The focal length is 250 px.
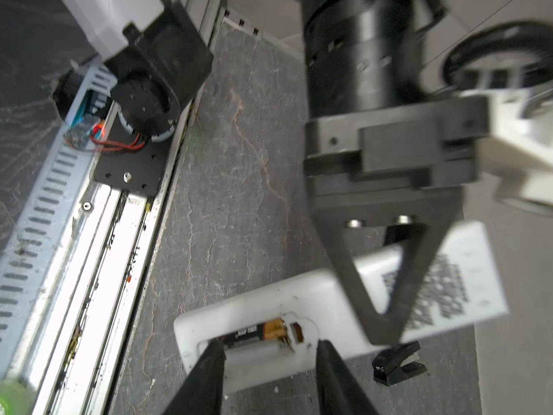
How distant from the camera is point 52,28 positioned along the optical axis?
30.5 centimetres

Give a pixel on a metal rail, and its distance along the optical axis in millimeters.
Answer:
(62,257), 260 millimeters

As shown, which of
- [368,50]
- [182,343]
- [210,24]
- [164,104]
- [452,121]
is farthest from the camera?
[210,24]

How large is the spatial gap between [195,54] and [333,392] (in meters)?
0.270

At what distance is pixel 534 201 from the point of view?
0.407 feet

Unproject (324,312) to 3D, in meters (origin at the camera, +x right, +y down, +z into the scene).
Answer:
(0.026, 0.054, 0.134)

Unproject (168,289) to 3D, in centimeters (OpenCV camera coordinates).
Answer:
(-13.6, 9.6, 30.2)

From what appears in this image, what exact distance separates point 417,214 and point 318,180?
0.046m

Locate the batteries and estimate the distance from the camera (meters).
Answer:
(259, 335), 0.134 meters

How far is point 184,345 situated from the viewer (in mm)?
138

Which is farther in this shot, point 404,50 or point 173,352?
point 173,352

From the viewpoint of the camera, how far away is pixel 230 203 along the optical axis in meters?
0.367

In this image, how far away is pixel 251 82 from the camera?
0.438 meters

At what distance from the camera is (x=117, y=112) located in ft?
1.020

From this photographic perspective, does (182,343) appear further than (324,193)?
Yes

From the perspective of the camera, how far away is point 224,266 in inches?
13.42

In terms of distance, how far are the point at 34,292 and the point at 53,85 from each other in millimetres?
226

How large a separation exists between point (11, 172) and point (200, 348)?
0.289 m

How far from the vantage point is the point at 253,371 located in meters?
0.138

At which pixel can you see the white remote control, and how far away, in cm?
[315, 306], 13.5 cm
